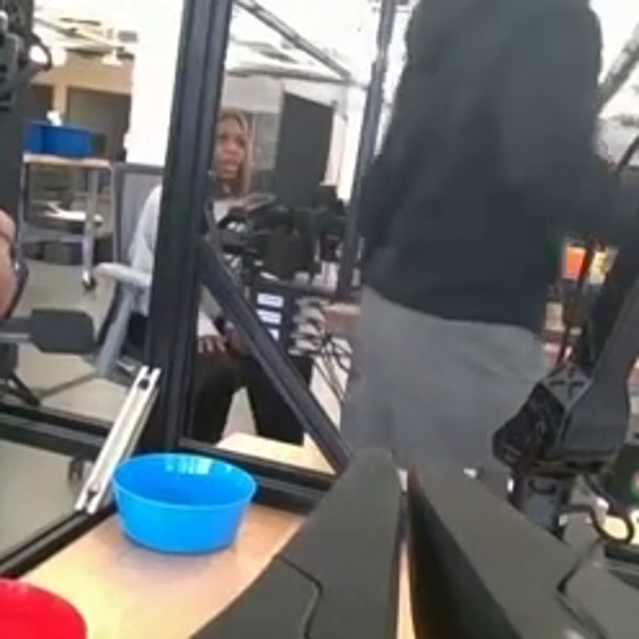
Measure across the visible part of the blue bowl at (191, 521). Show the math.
Actual span ≈ 9.0 cm
Edge pixels: (117, 503), (248, 503)
Apparent span = 248 - 117 = 131 px
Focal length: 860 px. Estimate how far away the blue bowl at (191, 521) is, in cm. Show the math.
Depth = focal length × actual span / apparent span = 860 × 9.0 / 131 = 59.1 cm
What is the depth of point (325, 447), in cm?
69.6
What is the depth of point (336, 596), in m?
0.07
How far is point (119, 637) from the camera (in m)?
0.48
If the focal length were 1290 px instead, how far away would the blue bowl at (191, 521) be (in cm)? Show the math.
Depth = focal length × actual span / apparent span = 1290 × 9.0 / 131 = 88.6 cm
